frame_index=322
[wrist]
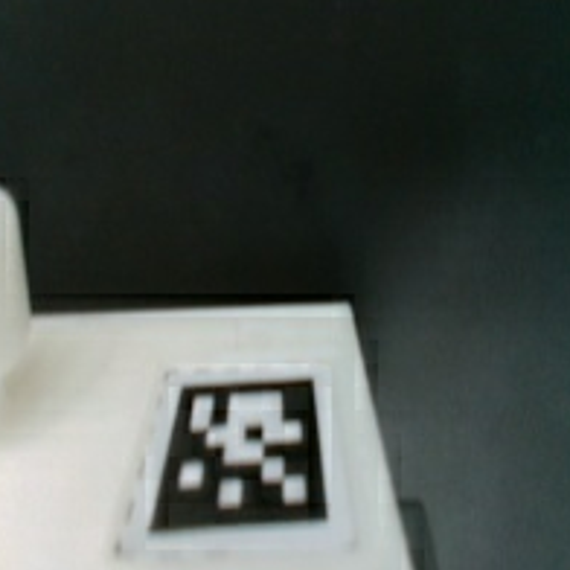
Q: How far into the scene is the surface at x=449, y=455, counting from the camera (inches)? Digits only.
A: 4.1
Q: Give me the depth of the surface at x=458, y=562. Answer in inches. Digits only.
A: 4.3
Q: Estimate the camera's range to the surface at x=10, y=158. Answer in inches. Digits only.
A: 3.5
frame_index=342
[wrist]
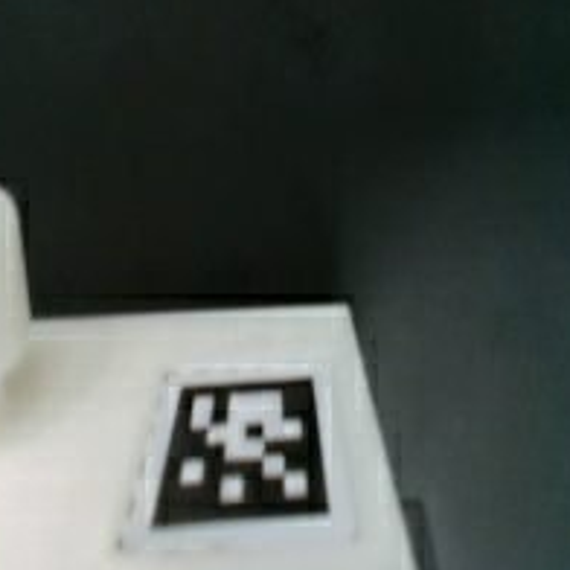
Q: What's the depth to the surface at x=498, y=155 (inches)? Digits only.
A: 3.8
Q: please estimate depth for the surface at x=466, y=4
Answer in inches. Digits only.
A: 3.6
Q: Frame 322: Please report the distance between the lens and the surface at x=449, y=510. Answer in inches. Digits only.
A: 4.2
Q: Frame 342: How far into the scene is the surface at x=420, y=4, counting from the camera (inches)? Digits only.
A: 3.6
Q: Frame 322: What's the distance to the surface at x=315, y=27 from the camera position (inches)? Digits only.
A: 3.4
